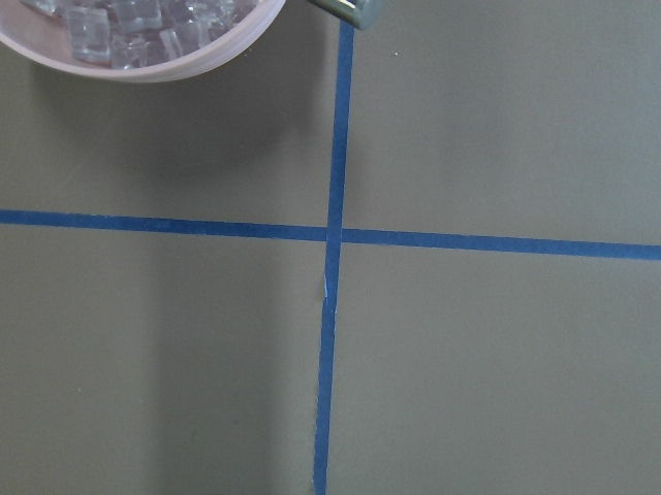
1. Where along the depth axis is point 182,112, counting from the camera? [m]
0.332m.
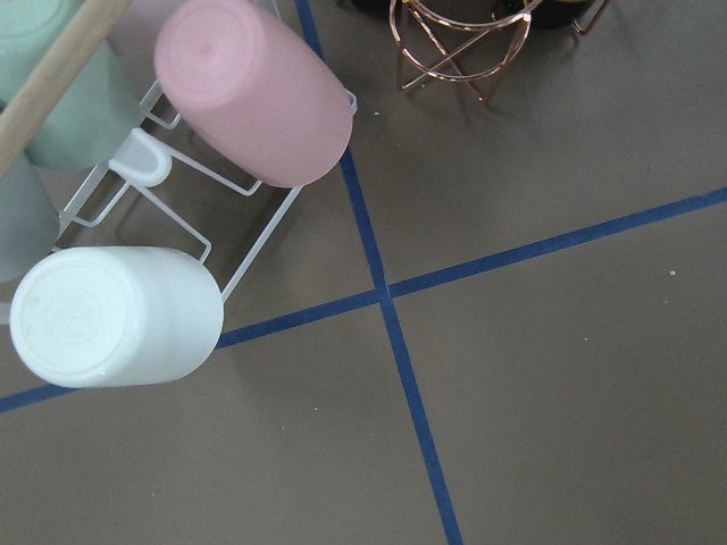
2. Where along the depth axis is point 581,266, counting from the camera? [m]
0.368m.
